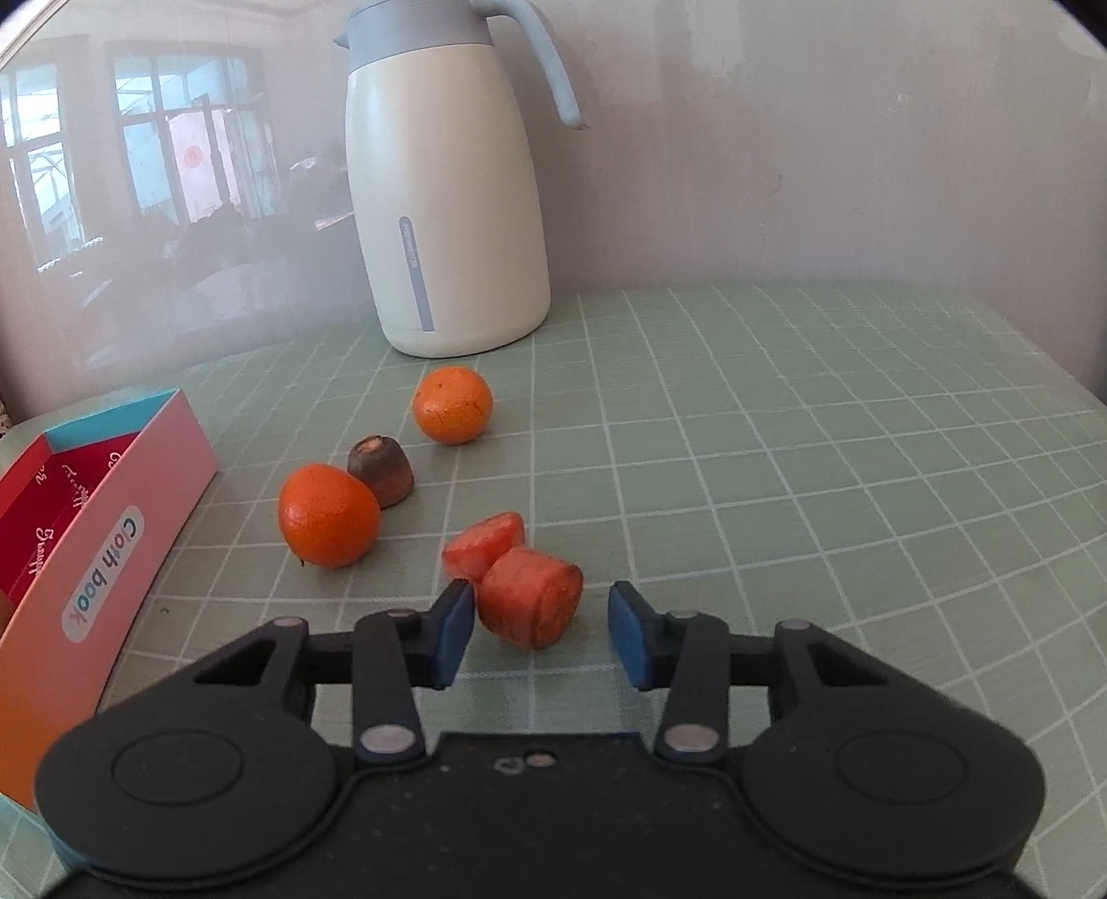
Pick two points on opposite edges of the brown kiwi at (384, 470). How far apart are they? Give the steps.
Real span ≈ 3.3 cm
Edges: (359, 442), (407, 495)
Apparent span = sqrt((407 - 359)^2 + (495 - 442)^2) = 72 px
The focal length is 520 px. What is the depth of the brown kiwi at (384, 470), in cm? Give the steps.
Depth = focal length * real span / apparent span = 520 * 3.3 / 72 = 23.8 cm
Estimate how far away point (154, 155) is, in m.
0.34
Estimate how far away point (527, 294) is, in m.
0.34
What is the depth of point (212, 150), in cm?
34.7
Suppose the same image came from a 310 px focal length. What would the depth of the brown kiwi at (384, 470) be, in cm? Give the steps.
Depth = focal length * real span / apparent span = 310 * 3.3 / 72 = 14.2 cm
